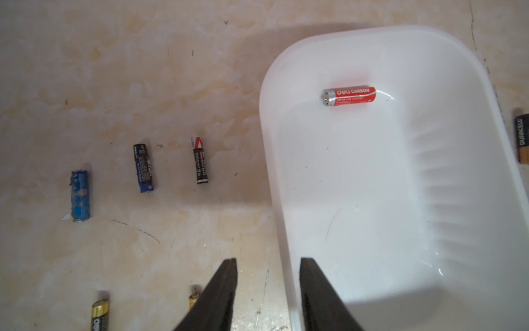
the blue battery at (80, 175) fingertip range (inches): 7
axial distance tip to the black-and-gold battery at (100, 307) (inches): 1
the black-and-gold battery at (100, 307) vertical displacement from TCP boresight, wrist camera (inches): 3 down
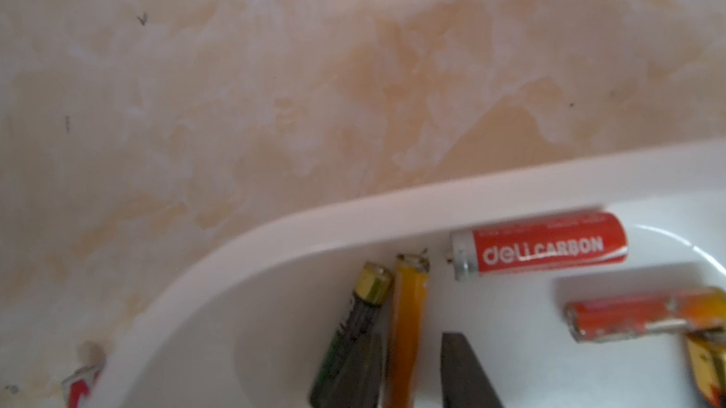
the red battery at (560, 242) fingertip range (inches): 2
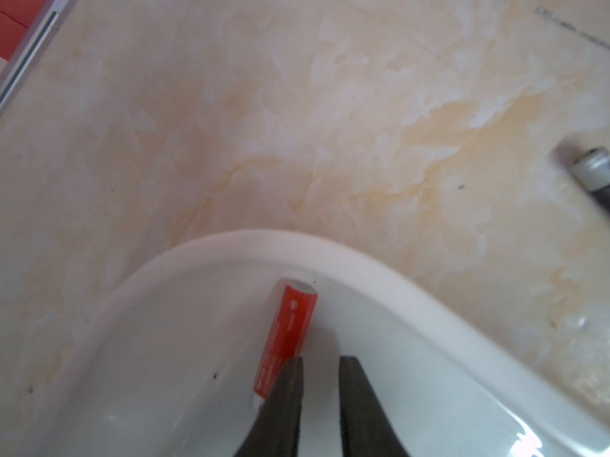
the black battery at (602, 186) fingertip range (inches): 5
